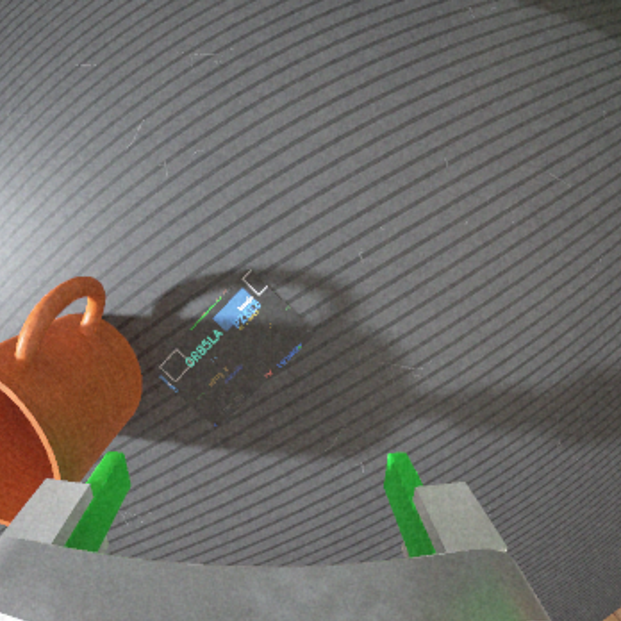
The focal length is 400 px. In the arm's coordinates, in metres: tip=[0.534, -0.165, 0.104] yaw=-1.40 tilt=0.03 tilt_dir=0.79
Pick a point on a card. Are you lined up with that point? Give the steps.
Card: at (234, 348)
Where the gripper would land: (264, 390)
Gap right in the picture ~ -0.018 m
Gap up in the picture ~ 0.026 m
Picture right, in the arm's axes = (cos(yaw), sin(yaw)) = (cos(-1.40), sin(-1.40)) = (0.170, -0.985)
Picture up, in the arm's axes = (-sin(yaw), cos(yaw)) = (0.985, 0.170)
Move = gap right * picture right + gap up * picture up = -0.018 * (0.170, -0.985) + 0.026 * (0.985, 0.170) = (0.023, 0.022) m
Goal = tip + move = (0.534, -0.165) + (0.023, 0.022) = (0.557, -0.143) m
Distance to move = sqrt(0.023**2 + 0.022**2) = 0.032 m
Lined up (within 0.02 m)? 0.032 >= 0.02, so no
